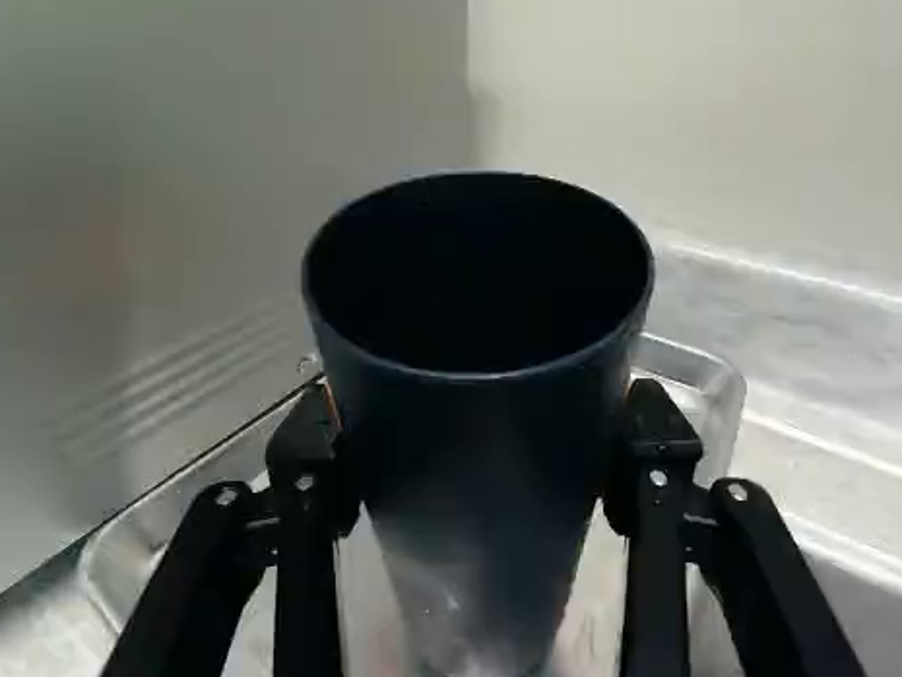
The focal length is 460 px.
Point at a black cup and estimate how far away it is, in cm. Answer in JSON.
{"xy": [480, 299], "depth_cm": 16.4}
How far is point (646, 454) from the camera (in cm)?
12.1
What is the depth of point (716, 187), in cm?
34.1
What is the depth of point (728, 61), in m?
0.31
